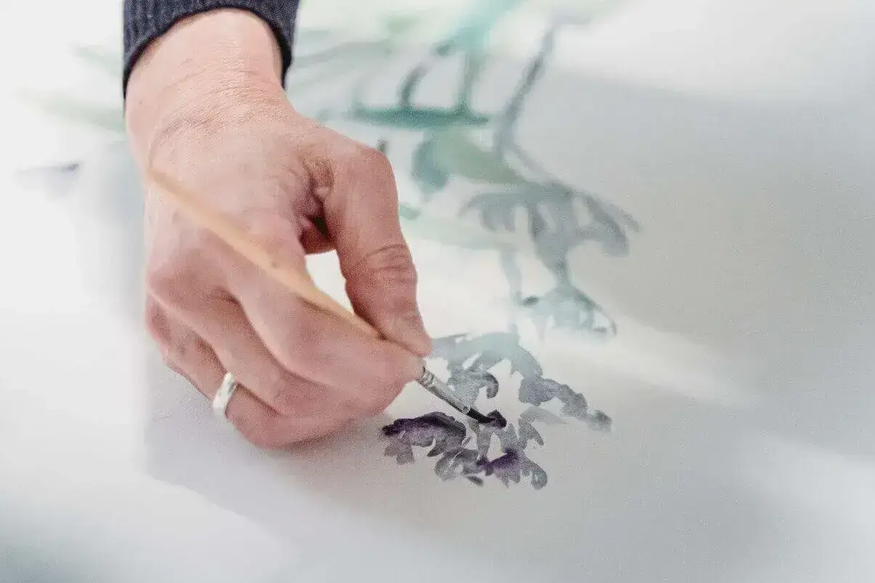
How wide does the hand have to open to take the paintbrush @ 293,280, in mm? I'd put it at 7 mm.
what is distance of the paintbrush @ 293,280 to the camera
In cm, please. The camera is 39.0 cm from the paintbrush @ 293,280.
